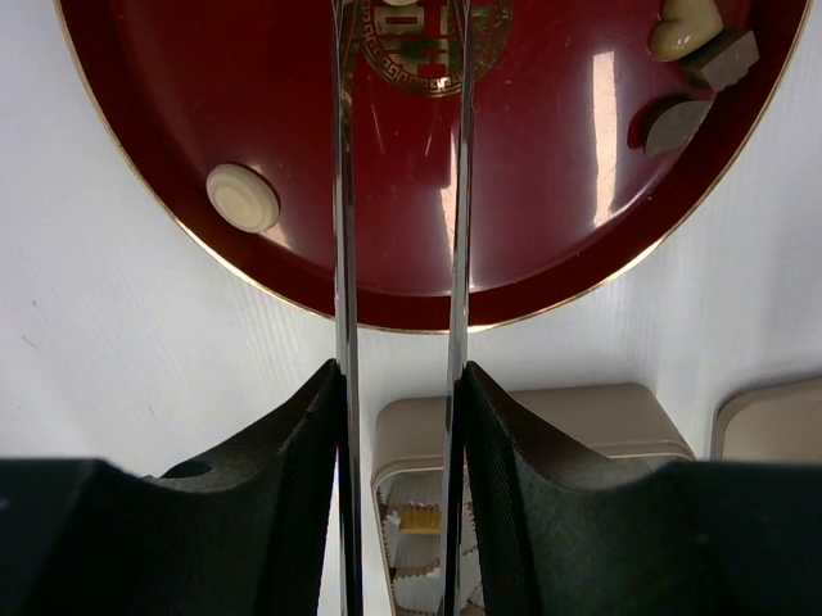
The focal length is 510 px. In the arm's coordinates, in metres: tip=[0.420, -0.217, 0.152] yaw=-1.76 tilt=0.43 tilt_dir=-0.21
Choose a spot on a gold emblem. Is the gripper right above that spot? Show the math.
Gold emblem: at (412, 45)
Where the gripper would land: (400, 238)
Offset right in the picture ~ 0.006 m
Offset up in the picture ~ 0.092 m
Picture right, in the arm's axes = (cos(yaw), sin(yaw)) = (cos(-1.76), sin(-1.76)) = (-0.188, -0.982)
Picture up, in the arm's axes = (-sin(yaw), cos(yaw)) = (0.982, -0.188)
Move = offset right * picture right + offset up * picture up = 0.006 * (-0.188, -0.982) + 0.092 * (0.982, -0.188) = (0.089, -0.023) m
Goal = tip + move = (0.420, -0.217) + (0.089, -0.023) = (0.509, -0.240) m
Length of the move = sqrt(0.089**2 + (-0.023)**2) = 0.092 m
Lined up (within 0.02 m)? 0.092 >= 0.02, so no
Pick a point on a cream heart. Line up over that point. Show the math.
Cream heart: at (691, 22)
Where the gripper would land: (400, 238)
Offset right in the picture ~ 0.124 m
Offset up in the picture ~ 0.101 m
Picture right, in the arm's axes = (cos(yaw), sin(yaw)) = (cos(-1.76), sin(-1.76)) = (-0.188, -0.982)
Picture up, in the arm's axes = (-sin(yaw), cos(yaw)) = (0.982, -0.188)
Move = offset right * picture right + offset up * picture up = 0.124 * (-0.188, -0.982) + 0.101 * (0.982, -0.188) = (0.076, -0.141) m
Goal = tip + move = (0.420, -0.217) + (0.076, -0.141) = (0.496, -0.358) m
Length of the move = sqrt(0.076**2 + (-0.141)**2) = 0.160 m
Lined up before moving (within 0.02 m)? 0.160 >= 0.02, so no
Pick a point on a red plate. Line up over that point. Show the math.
Red plate: at (203, 84)
Where the gripper would land: (400, 238)
Offset right in the picture ~ -0.092 m
Offset up in the picture ~ 0.075 m
Picture right, in the arm's axes = (cos(yaw), sin(yaw)) = (cos(-1.76), sin(-1.76)) = (-0.188, -0.982)
Picture up, in the arm's axes = (-sin(yaw), cos(yaw)) = (0.982, -0.188)
Move = offset right * picture right + offset up * picture up = -0.092 * (-0.188, -0.982) + 0.075 * (0.982, -0.188) = (0.091, 0.076) m
Goal = tip + move = (0.420, -0.217) + (0.091, 0.076) = (0.511, -0.141) m
Length of the move = sqrt(0.091**2 + 0.076**2) = 0.119 m
Lined up before moving (within 0.02 m)? 0.119 >= 0.02, so no
